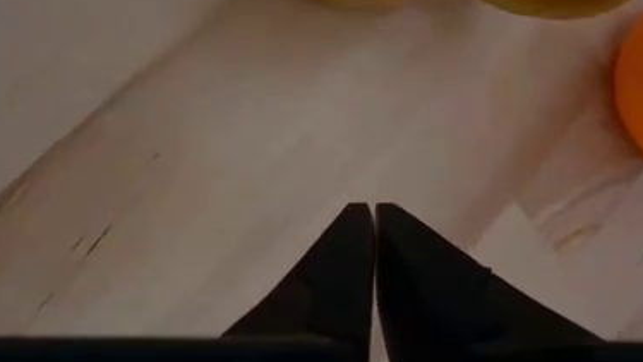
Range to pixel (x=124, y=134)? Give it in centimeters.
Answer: 18.0 centimeters
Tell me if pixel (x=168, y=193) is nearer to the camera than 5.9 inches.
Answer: no
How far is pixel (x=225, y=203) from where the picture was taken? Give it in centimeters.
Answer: 19.4 centimeters
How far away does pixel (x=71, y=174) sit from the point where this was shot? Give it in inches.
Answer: 6.9 inches
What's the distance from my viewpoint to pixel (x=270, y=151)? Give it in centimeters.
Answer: 19.8 centimeters
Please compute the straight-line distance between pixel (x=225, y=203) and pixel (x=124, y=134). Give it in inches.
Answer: 1.6 inches
